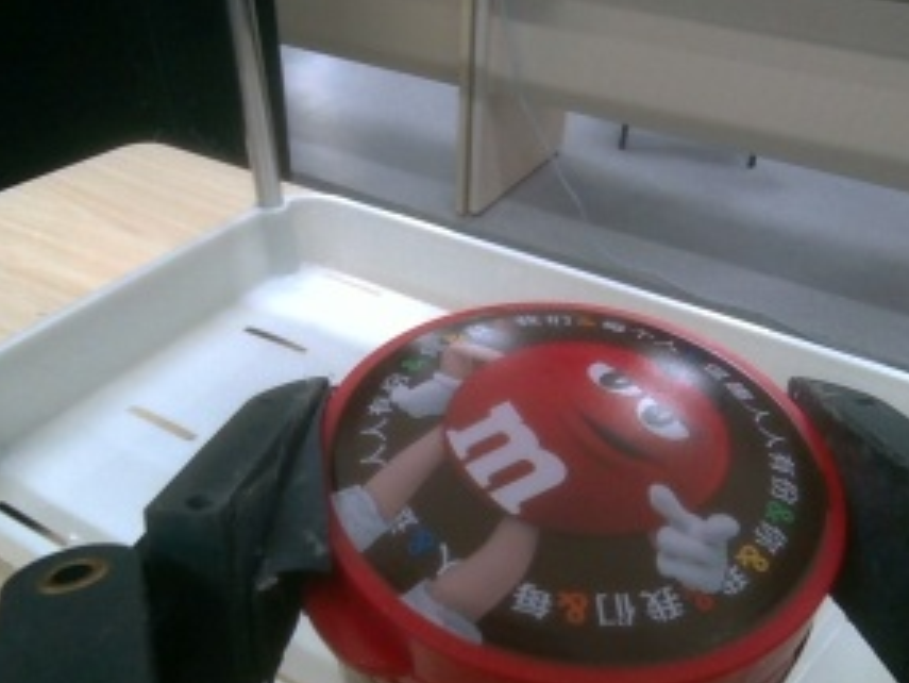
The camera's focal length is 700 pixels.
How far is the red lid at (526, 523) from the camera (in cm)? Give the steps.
True size ≈ 5.6 cm
Endpoints: (332, 505), (840, 553)
Size in pixels = sqrt((840 - 332)^2 + (553 - 505)^2) = 510 px
Depth = focal length * true size / size in pixels = 700 * 5.6 / 510 = 7.7 cm
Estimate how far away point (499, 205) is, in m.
1.949
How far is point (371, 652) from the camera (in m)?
0.068
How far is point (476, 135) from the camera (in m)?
1.805
